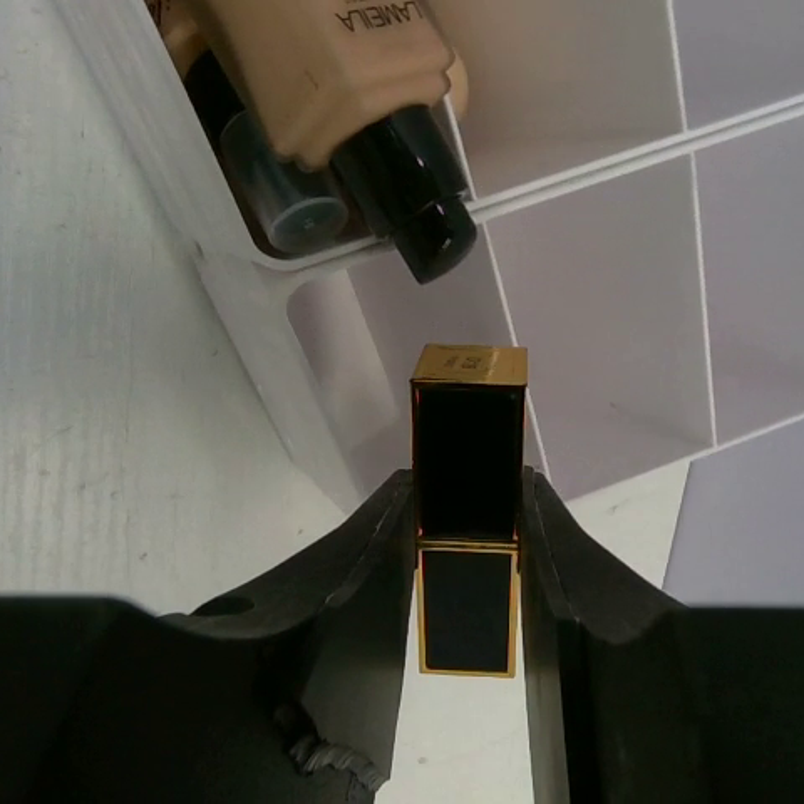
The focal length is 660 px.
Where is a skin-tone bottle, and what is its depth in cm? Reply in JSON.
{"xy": [340, 79], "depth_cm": 11.6}
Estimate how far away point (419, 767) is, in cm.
33.4
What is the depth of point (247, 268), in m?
0.154
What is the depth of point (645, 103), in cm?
16.1
